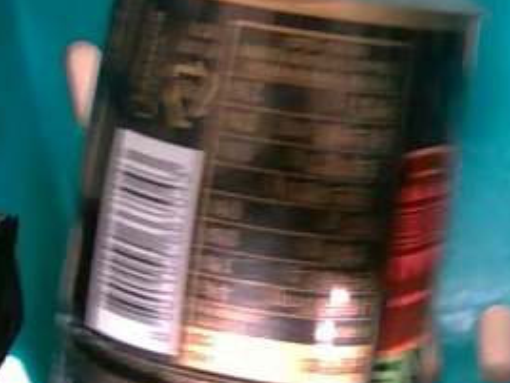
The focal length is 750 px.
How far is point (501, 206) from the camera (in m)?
0.172
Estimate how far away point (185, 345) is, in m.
0.103
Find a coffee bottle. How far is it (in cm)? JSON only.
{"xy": [255, 214], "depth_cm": 10.2}
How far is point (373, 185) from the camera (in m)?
0.104
